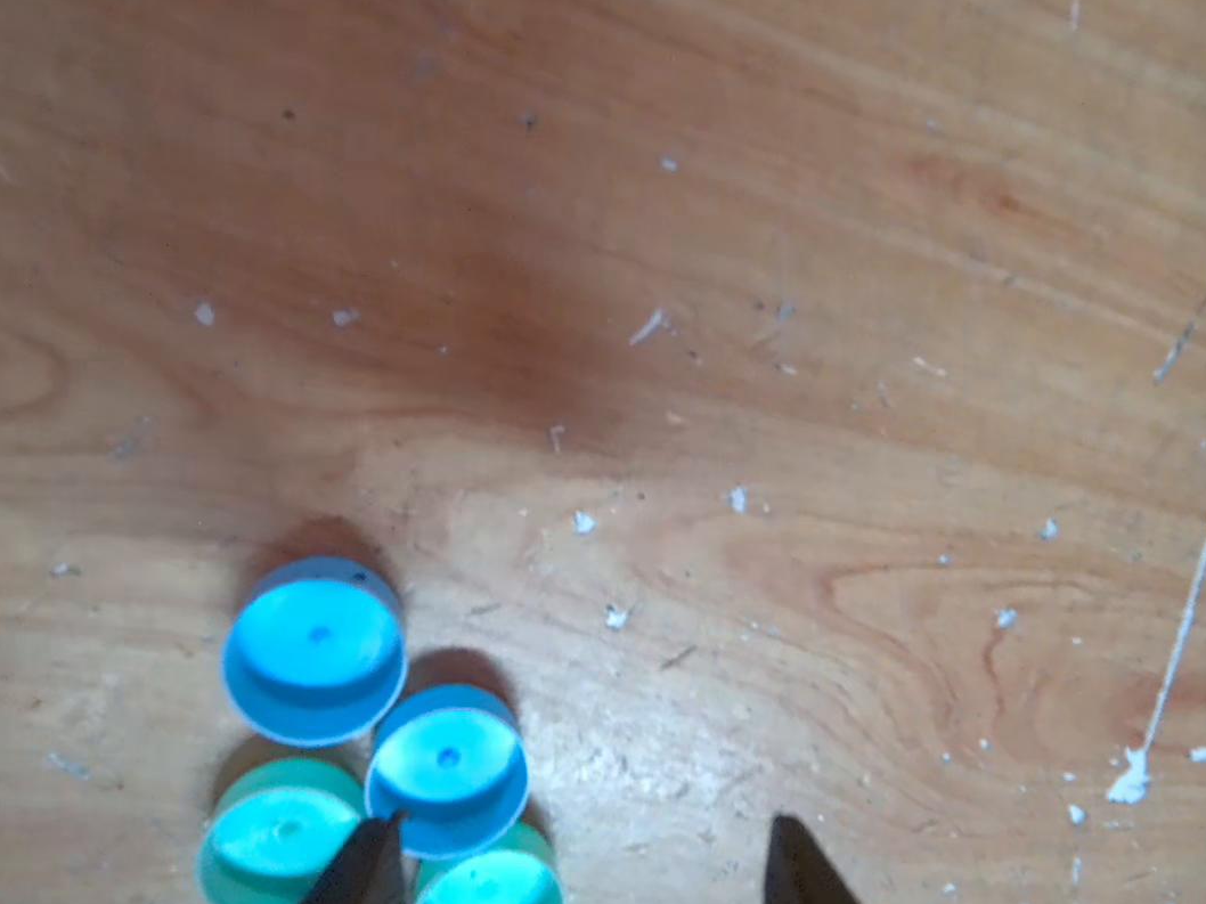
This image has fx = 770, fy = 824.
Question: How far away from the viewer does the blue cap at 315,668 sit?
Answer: 4.6 inches.

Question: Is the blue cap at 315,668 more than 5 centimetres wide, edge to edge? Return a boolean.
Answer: False

